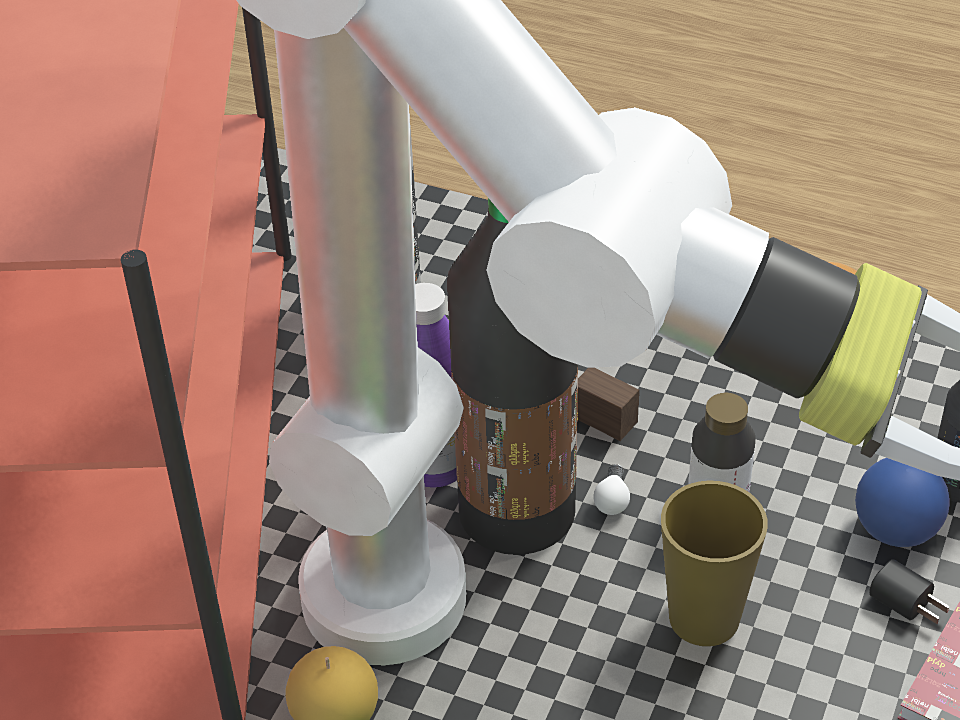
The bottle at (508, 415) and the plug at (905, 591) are 0.3 meters apart.
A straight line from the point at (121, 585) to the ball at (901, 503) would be 0.5 meters long.
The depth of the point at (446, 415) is 1.2 meters.
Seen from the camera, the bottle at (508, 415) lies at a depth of 1.2 meters.
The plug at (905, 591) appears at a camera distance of 1.3 meters.
